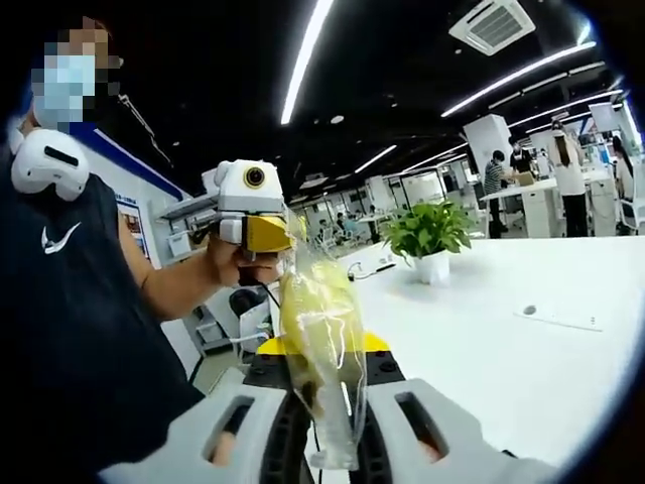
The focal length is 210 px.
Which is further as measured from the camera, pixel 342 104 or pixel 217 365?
pixel 342 104

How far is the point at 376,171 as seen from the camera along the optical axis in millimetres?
5653

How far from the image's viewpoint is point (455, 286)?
2.156 ft

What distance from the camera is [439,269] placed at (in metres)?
0.728

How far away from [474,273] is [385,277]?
46.3 cm

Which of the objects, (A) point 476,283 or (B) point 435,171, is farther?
(B) point 435,171

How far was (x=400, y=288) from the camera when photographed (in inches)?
33.18

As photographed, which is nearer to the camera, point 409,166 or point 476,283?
point 476,283

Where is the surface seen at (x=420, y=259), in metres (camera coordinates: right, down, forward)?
(0.368, 0.081, 0.748)

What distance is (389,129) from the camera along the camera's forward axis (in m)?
3.962

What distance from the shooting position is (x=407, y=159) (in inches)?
205.98

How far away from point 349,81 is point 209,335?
3.635m

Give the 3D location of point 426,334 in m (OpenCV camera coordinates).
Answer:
(0.277, 0.259, 0.483)

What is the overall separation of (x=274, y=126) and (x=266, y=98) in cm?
75.4

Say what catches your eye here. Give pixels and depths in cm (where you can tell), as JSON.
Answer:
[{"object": "leafy green plant", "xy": [427, 231], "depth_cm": 69.5}, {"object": "white pot", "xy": [434, 266], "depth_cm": 72.5}, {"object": "white table", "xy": [504, 343]}, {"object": "flat sheet", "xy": [556, 317]}]

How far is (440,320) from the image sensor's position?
51.5 centimetres

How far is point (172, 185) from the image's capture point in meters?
2.742

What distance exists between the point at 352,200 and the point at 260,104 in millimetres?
3835
